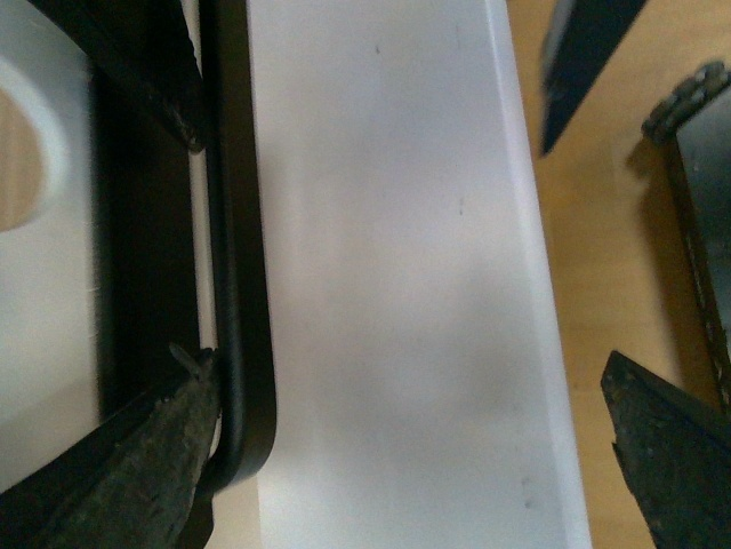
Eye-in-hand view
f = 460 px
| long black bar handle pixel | x=226, y=263 |
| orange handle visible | no |
